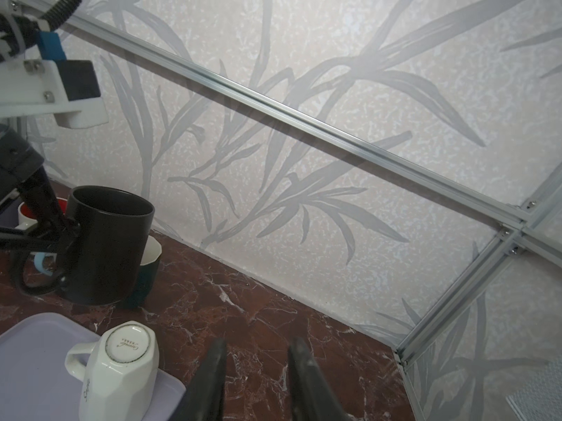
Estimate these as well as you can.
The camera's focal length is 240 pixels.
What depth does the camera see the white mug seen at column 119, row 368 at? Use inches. 9.1
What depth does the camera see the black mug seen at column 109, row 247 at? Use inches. 8.3
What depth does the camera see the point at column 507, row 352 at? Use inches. 19.0
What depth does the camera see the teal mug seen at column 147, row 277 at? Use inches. 15.0
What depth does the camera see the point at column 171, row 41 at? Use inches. 19.8
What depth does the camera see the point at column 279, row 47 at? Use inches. 19.4
